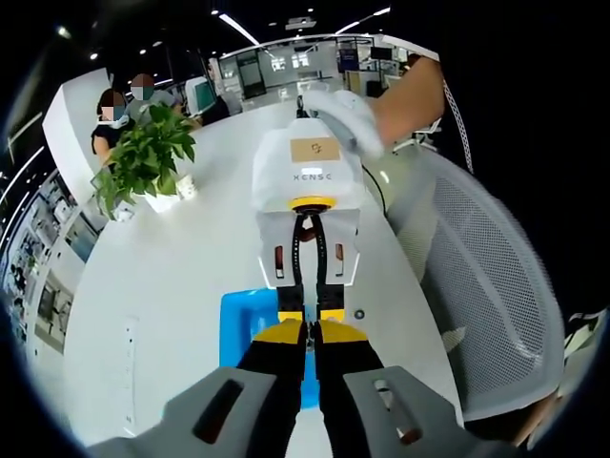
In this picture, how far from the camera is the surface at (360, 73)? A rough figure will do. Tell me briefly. The surface at (360, 73) sits 355 cm from the camera.
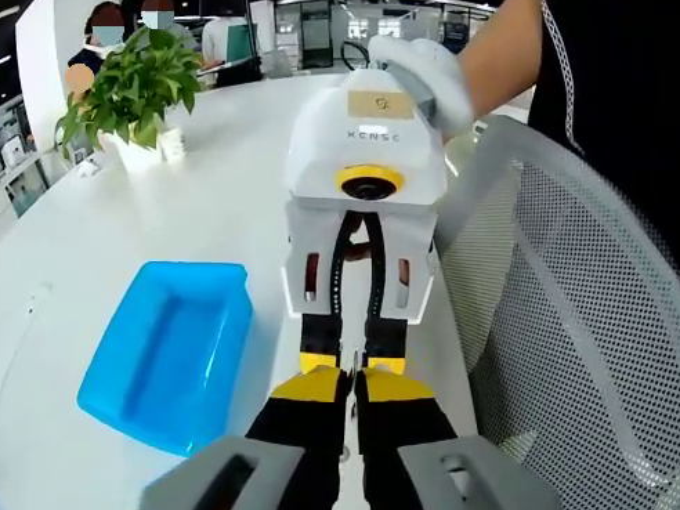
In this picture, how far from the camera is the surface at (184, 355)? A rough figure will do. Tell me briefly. The surface at (184, 355) sits 23 cm from the camera.
